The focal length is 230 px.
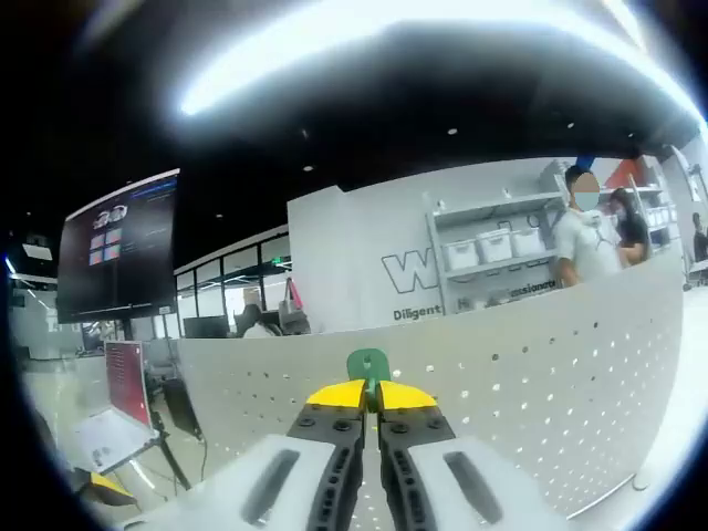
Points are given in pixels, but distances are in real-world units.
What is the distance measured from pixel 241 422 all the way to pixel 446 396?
0.765 ft

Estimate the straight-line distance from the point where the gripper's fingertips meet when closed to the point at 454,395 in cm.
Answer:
7.3

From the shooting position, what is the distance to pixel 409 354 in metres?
0.167

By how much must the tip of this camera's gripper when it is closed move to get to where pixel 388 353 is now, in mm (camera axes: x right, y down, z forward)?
(4, 7, 43)

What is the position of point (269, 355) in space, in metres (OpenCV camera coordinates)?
(-0.094, 0.080, 0.200)

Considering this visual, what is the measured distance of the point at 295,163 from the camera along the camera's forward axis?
7.588 ft

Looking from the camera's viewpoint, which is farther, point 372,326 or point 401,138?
point 372,326

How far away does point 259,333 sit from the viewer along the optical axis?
1.886 m

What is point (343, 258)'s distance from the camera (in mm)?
2718

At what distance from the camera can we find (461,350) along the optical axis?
0.157 metres

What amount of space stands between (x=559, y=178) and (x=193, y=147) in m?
3.742

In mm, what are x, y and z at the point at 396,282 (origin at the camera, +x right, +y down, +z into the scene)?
(329, 121, 2728)

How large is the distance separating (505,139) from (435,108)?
1074mm

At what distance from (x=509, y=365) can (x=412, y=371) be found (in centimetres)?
7.7

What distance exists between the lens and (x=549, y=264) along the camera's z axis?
7.245 feet

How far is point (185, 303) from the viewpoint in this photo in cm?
441.5

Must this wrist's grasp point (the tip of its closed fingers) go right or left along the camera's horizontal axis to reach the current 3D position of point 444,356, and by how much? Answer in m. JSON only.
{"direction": "right", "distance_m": 0.045}

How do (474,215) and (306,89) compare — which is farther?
(474,215)

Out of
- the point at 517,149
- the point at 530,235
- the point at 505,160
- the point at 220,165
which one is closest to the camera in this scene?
the point at 530,235

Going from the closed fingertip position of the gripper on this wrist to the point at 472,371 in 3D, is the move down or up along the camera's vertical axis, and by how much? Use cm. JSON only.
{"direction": "down", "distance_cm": 1.9}

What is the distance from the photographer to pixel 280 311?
8.691ft

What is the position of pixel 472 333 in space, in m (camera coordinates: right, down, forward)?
(0.077, 0.045, 0.156)

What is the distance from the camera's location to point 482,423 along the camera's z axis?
14.6 centimetres

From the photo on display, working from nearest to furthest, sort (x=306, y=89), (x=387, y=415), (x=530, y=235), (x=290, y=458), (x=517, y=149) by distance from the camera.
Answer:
(x=290, y=458)
(x=387, y=415)
(x=306, y=89)
(x=530, y=235)
(x=517, y=149)

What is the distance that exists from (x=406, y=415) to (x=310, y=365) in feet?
0.434

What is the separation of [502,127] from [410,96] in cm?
118.4
